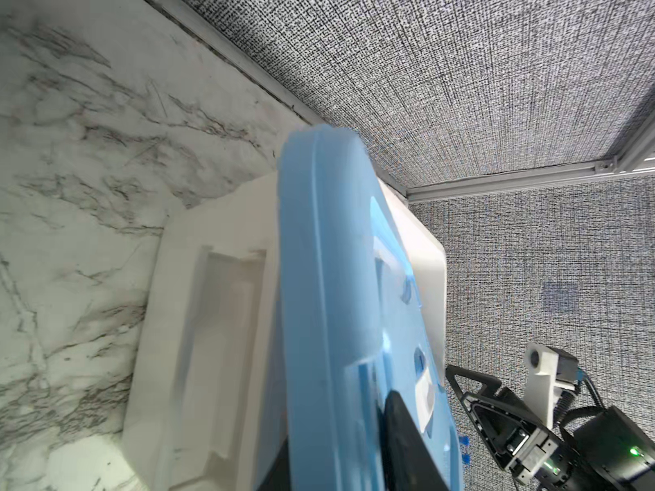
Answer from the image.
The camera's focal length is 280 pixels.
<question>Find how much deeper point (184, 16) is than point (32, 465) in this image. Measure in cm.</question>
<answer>about 9.9 centimeters</answer>
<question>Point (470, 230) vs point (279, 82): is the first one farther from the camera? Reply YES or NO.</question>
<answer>YES</answer>
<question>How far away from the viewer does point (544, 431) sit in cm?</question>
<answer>about 27.7 centimeters</answer>
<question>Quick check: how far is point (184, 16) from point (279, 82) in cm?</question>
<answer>about 13.5 centimeters</answer>
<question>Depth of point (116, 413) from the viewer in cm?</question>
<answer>about 21.6 centimeters</answer>
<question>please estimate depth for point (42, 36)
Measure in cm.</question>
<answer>about 19.6 centimeters</answer>
